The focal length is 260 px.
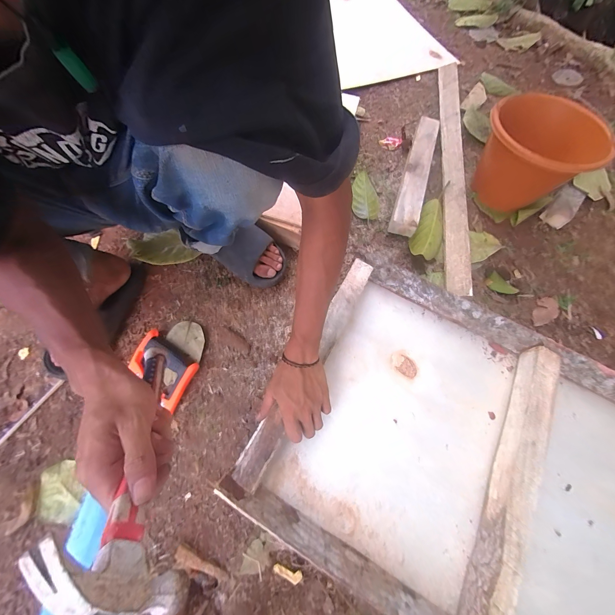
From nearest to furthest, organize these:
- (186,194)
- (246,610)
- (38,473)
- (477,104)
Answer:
1. (186,194)
2. (246,610)
3. (38,473)
4. (477,104)

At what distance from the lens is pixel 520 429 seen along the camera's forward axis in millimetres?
440

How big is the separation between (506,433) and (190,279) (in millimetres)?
677

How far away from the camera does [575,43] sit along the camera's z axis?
1.008 metres

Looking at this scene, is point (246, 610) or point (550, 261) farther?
point (550, 261)

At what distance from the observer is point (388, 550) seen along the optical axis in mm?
411

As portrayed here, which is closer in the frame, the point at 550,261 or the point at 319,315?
the point at 319,315

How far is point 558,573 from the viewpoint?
1.351 feet

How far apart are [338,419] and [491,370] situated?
322mm

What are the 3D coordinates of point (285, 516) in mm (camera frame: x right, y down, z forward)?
(-33, 316, 398)

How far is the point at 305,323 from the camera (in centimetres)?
38.1

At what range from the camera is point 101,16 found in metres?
0.163

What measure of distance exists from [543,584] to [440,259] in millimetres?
589

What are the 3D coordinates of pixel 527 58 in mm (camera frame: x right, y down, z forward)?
(845, -955, 1013)

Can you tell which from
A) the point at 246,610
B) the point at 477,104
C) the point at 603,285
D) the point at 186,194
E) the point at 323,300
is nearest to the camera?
the point at 186,194

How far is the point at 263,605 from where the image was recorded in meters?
0.400

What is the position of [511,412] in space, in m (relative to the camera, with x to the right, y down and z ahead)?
(0.365, 0.188, 0.471)

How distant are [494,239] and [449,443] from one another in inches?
19.22

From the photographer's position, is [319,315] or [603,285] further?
[603,285]

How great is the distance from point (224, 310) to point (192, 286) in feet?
0.309

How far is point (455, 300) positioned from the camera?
1.722ft

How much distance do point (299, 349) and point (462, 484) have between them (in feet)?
1.198

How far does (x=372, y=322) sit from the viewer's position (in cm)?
55.0
